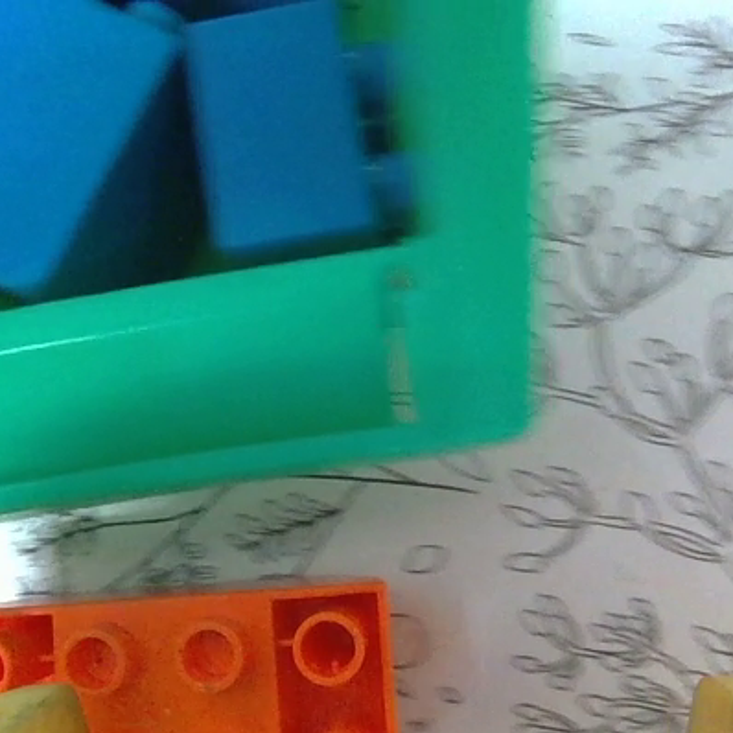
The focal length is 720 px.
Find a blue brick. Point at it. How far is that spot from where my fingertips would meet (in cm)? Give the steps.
Where the fingertips would meet: pixel (390, 715), depth ≈ 9.3 cm
Blue brick: pixel (279, 139), depth ≈ 8.8 cm
Forward = object depth − fingertip depth = 8.8 − 9.3 = -0.5 cm
Right of the fingertips ≈ -1.4 cm
Down from the fingertips ≈ -7.3 cm
Total distance = √(forward² + right² + down²) = √((-0.5)² + (-1.4)² + (-7.3)²) = 7.4 cm
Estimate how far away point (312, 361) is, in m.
0.08
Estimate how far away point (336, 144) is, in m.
0.09
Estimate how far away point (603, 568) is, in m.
0.11
